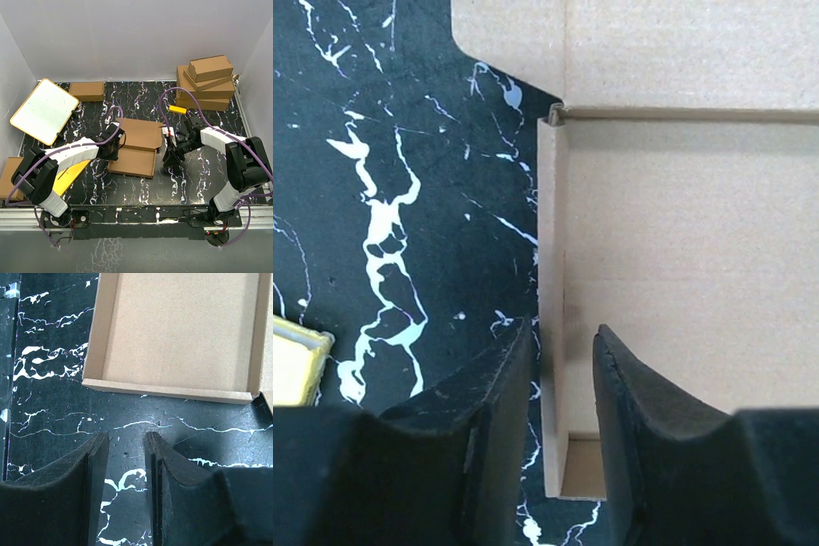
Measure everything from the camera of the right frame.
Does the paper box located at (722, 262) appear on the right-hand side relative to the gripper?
Yes.
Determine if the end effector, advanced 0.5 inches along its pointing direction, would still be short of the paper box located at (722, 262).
Yes.
